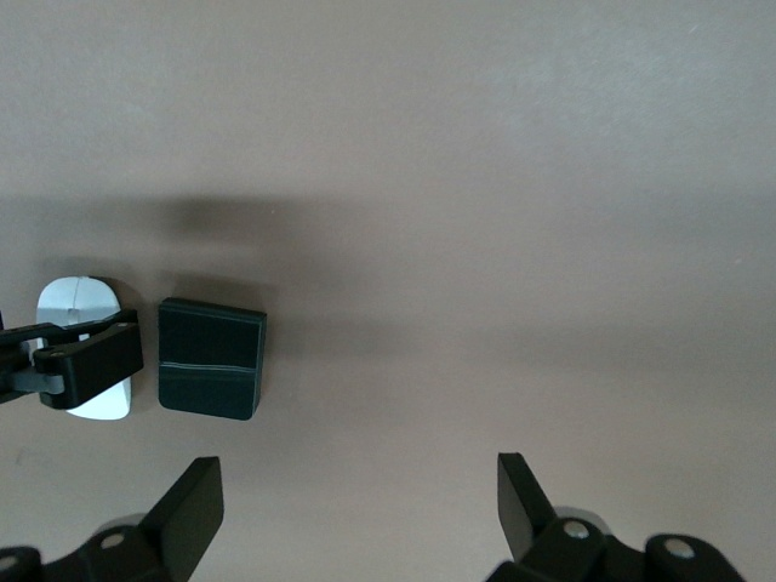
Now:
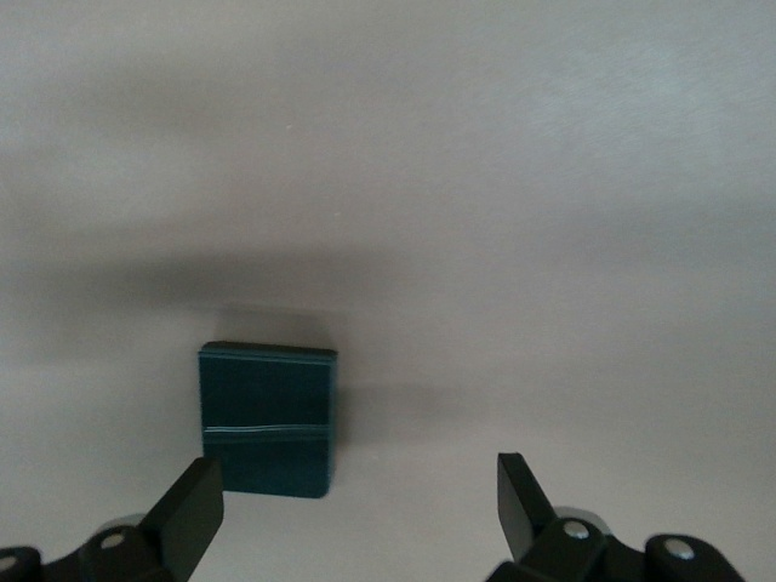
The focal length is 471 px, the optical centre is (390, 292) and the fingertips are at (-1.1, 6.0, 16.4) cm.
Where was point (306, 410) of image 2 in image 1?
[239, 356]
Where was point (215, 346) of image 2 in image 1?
[172, 301]
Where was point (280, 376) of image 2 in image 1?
[221, 329]
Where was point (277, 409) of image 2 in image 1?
[217, 353]
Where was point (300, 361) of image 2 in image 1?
[237, 319]
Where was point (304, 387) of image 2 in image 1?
[239, 339]
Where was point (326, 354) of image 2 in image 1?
[258, 315]
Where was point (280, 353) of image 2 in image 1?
[223, 311]
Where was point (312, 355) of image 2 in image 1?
[247, 315]
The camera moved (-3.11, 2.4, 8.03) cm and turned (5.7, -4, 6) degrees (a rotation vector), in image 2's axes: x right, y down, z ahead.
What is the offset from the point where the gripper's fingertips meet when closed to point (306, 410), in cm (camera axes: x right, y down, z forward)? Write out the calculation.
In image 1: (239, 356)
Lens distortion: small
Without the rotation = (239, 356) rotated by (-5.7, 4, -6) degrees = (282, 417)
Disparity in x = 282 - 306 = -24 px
Pixels from centre = 282 - 390 = -108 px
Depth = (focal length * move right - pixels from centre * move ahead) / disparity = (471 * (-3.11) - (-108) * 8.03) / (-24) = (-1464.81 - (-867.24)) / (-24) = -597.57 / (-24) = 24.9 cm
Right of the camera = (x - centre x) * depth / focal length = (306 - 390) * 24.9 / 471 = -4.4 cm
Down from the camera = (y - centre y) * depth / focal length = (410 - 292) * 24.9 / 471 = 6.2 cm
Offset = (right, down, depth) - fingertips = (-4.4, 6.2, 24.9) - (-1.1, 6.0, 16.4) = (-3.3, 0.2, 8.5) cm
Would closing now pinch that exact spot? no
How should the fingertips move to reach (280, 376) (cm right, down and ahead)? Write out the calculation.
In image 1: (221, 329)
Lens distortion: small
Without the rotation = (221, 329) rotated by (-5.7, 4, -6) degrees = (262, 391)
Disparity in x = 262 - 280 = -18 px
Pixels from centre = 262 - 390 = -128 px
Depth = (focal length * move right - pixels from centre * move ahead) / disparity = (471 * (-3.11) - (-128) * 8.03) / (-18) = (-1464.81 - (-1027.84)) / (-18) = -436.97 / (-18) = 24.3 cm
Right of the camera = (x - centre x) * depth / focal length = (280 - 390) * 24.3 / 471 = -5.7 cm
Down from the camera = (y - centre y) * depth / focal length = (376 - 292) * 24.3 / 471 = 4.3 cm
Offset = (right, down, depth) - fingertips = (-5.7, 4.3, 24.3) - (-1.1, 6.0, 16.4) = (-4.6, -1.7, 7.9) cm
Would closing now pinch that exact spot? no
